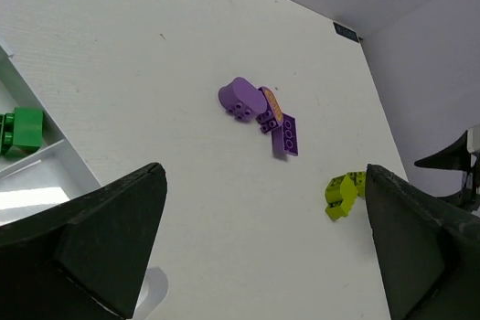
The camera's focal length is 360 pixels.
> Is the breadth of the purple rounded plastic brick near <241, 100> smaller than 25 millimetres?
No
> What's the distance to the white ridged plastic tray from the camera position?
302 millimetres
